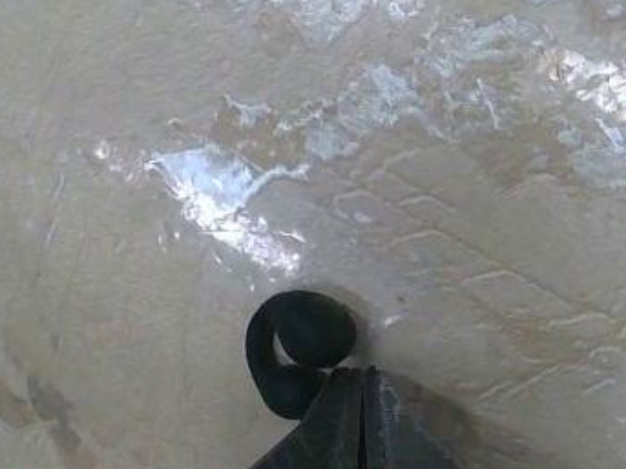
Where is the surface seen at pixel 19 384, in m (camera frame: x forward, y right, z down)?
(0.177, -0.071, 0.037)

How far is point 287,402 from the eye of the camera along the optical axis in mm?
150

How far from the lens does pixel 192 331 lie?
0.530 feet

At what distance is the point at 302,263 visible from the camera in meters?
0.153

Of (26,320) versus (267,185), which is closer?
(267,185)

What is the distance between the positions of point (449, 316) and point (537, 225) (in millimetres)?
25

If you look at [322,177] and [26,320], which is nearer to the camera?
[322,177]

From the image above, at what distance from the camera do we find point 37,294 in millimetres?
173

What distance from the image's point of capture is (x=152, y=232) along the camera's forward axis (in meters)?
0.163

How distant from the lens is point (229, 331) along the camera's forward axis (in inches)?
6.26

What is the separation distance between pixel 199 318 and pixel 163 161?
35 mm

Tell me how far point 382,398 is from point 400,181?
0.046 m

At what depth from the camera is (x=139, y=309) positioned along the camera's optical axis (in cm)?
16.5

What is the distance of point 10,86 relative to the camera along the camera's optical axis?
0.171m

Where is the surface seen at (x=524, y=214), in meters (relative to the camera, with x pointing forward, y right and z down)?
(0.138, 0.041, -0.004)

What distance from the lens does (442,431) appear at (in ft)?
0.479

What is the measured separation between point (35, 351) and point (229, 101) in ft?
0.251

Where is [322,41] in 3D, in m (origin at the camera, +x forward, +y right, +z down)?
(0.148, 0.002, -0.038)
